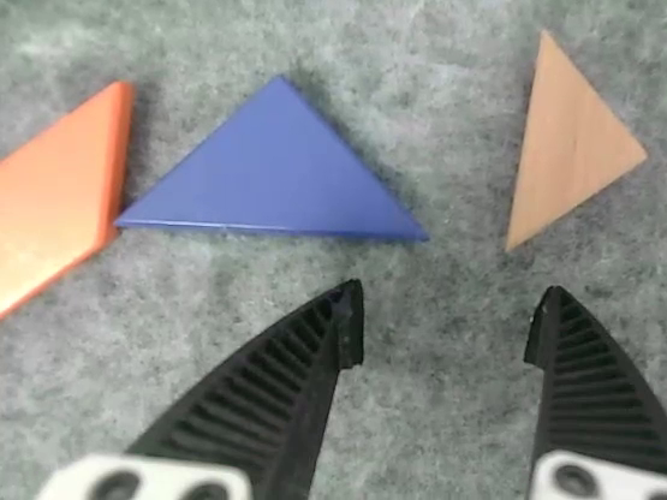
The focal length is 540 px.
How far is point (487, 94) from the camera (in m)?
0.122
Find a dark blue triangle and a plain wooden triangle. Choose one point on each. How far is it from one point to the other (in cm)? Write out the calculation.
Dark blue triangle: at (271, 168), depth ≈ 11.6 cm
Plain wooden triangle: at (572, 146), depth ≈ 11.5 cm
Offset in the image plane ≈ 6.4 cm
Depth offset = 11.6 - 11.5 = 0.1 cm
Distance = sqrt(offset in the image plane^2 + depth offset^2) = sqrt(6.4^2 + 0.1^2) = 6.4 cm
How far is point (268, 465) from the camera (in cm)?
7.8
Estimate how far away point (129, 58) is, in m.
0.119
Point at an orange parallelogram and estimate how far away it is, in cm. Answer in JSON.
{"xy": [55, 200], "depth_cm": 11.3}
